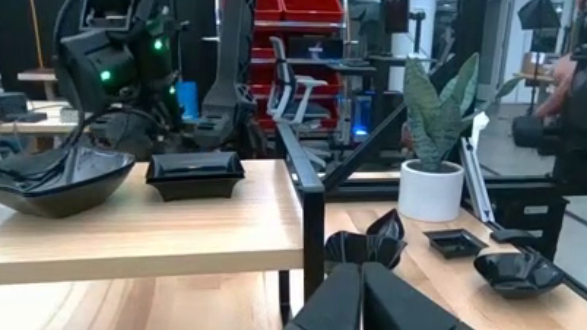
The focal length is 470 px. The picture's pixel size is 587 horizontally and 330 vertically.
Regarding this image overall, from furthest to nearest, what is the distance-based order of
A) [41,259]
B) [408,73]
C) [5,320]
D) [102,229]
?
[408,73] > [5,320] > [102,229] > [41,259]

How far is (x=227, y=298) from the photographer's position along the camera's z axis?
0.49m

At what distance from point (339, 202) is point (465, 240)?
229 mm

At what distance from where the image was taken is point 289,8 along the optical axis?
3651mm

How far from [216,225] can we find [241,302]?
0.776ft

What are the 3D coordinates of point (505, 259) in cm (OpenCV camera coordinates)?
(23.7, 10.5, 50.8)

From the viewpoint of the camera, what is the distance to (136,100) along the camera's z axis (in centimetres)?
56.5

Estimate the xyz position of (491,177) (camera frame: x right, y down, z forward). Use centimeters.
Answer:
(34.2, 2.2, 80.1)

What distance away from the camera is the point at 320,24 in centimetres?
360.6

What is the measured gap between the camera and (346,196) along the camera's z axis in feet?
2.52

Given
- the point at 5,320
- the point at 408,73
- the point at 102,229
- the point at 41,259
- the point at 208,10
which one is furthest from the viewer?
the point at 208,10

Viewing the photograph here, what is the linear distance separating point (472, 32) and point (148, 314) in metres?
0.62

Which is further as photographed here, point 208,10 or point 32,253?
point 208,10

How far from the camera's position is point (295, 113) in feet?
11.69

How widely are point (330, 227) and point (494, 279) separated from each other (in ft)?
0.83

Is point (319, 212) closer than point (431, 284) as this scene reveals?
Yes

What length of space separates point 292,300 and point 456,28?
509 millimetres

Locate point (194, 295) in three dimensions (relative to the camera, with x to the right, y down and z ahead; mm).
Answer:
(-104, 139, 497)

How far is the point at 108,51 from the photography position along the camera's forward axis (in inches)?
20.71

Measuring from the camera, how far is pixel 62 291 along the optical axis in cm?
50.3

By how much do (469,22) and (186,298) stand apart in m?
0.59

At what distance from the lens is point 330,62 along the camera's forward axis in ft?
11.70

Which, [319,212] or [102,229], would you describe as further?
[102,229]
